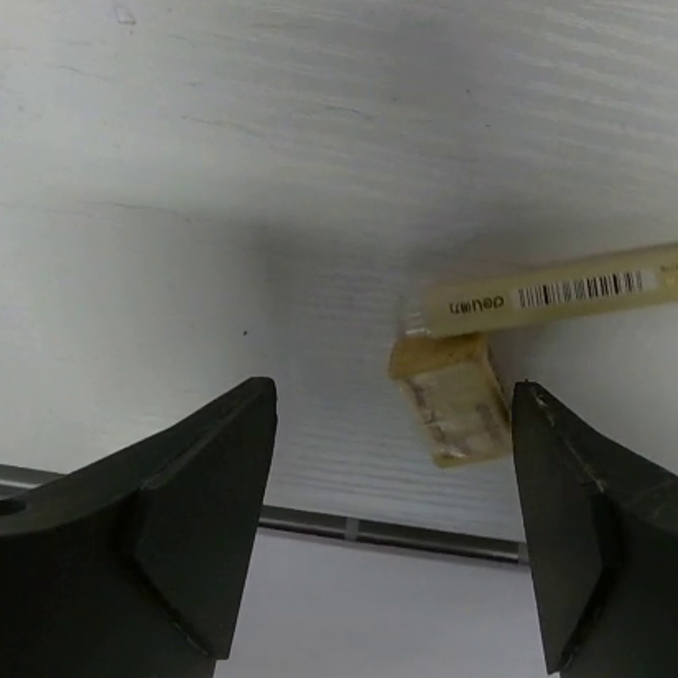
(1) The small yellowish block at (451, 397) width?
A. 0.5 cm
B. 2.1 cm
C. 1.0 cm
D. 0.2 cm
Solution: B
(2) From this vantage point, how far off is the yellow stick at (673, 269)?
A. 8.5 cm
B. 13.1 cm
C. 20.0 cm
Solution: B
